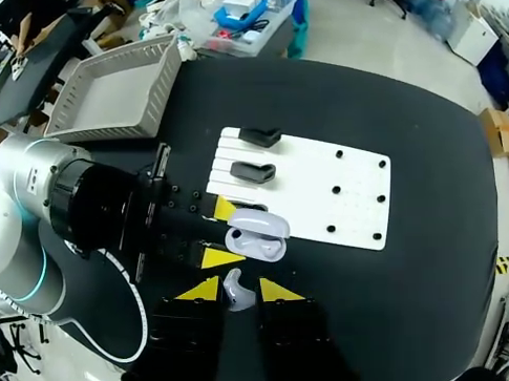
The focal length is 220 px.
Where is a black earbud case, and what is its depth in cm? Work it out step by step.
Pixel: (252, 171)
Edge pixels: (230, 170), (275, 175)
Span in the image = √((275 - 230)² + (175 - 170)²) = 45 px
Real span ≈ 6.7 cm
Depth = focal length · real span / span in the image = 220 · 6.7 / 45 = 32.8 cm
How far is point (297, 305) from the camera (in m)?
0.082
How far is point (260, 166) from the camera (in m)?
0.349
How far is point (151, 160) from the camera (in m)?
0.393
